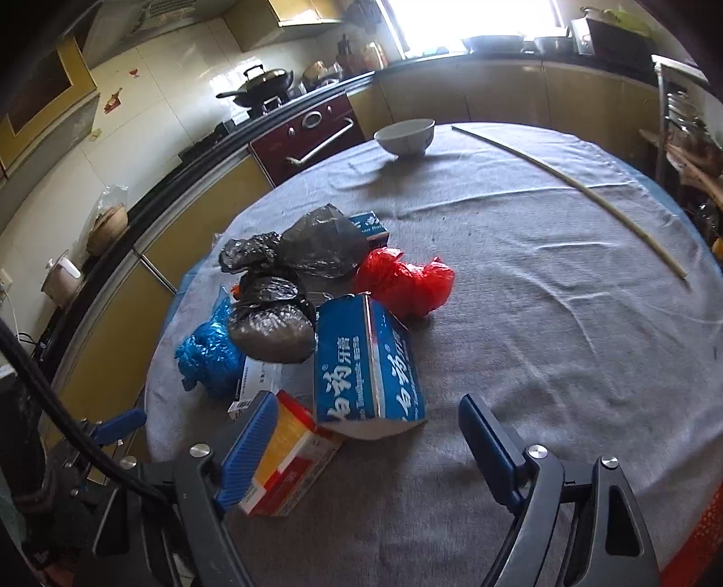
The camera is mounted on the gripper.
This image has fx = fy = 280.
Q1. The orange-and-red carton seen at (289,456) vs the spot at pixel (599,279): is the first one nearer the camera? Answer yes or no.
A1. Yes.

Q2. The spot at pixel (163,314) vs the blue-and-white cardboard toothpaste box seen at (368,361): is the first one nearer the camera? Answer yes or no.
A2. No.

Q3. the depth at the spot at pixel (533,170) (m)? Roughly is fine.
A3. 0.31

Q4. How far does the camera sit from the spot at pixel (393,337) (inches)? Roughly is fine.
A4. 7

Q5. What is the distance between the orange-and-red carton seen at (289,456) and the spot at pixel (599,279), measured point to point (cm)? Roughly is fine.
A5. 28

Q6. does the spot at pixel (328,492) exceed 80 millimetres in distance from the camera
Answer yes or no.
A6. Yes.

